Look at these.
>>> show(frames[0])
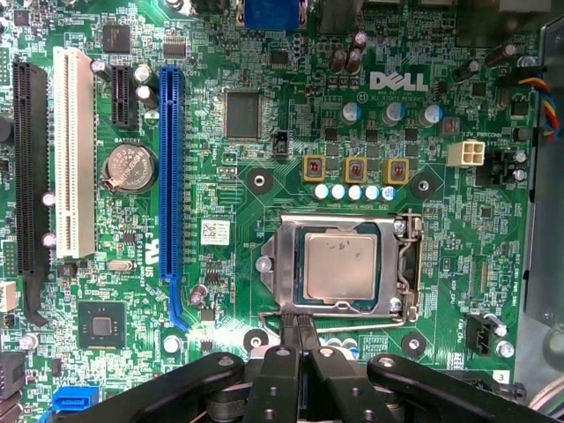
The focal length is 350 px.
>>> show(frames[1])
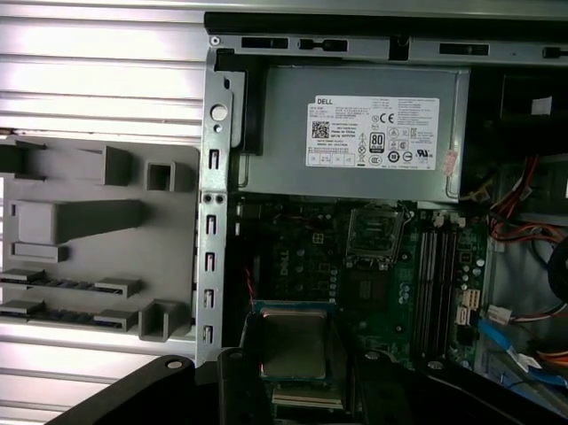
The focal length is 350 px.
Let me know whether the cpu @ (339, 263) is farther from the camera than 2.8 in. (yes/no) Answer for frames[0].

Yes

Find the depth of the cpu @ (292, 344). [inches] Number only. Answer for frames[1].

6.2

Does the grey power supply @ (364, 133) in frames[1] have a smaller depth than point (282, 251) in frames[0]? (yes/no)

No

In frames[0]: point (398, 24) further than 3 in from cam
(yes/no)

Yes

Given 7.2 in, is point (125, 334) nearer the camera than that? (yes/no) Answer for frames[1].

No

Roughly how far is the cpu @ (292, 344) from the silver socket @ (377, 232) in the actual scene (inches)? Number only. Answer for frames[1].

8.8

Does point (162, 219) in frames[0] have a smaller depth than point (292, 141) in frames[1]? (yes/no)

Yes

